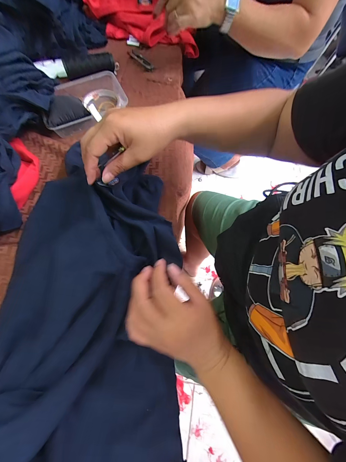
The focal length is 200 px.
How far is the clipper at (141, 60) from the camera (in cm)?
52.5
